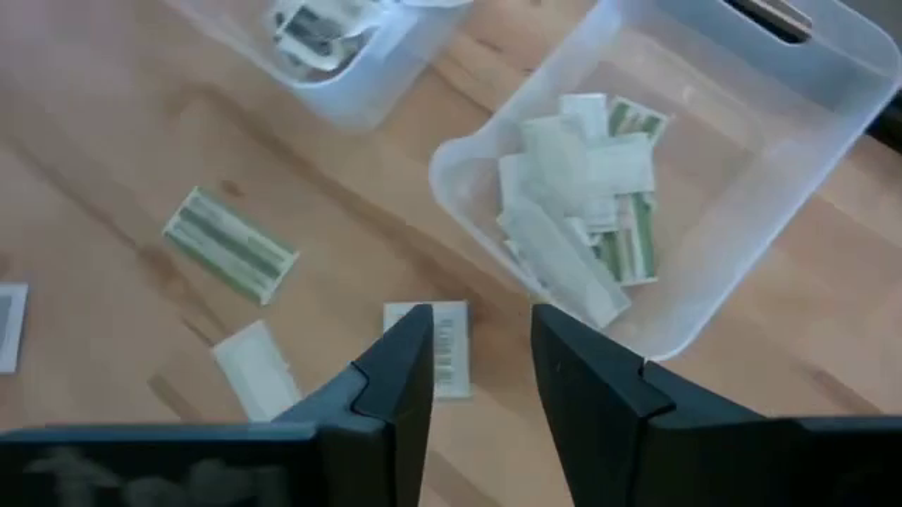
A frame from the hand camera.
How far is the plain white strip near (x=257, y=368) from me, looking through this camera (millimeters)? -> about 282 mm
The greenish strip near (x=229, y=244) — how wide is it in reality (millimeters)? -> about 37 mm
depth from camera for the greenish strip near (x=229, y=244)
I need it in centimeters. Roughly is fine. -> about 30 cm
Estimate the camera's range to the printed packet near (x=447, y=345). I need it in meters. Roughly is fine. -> about 0.27 m
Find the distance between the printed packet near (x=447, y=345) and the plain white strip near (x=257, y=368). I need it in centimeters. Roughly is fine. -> about 12 cm
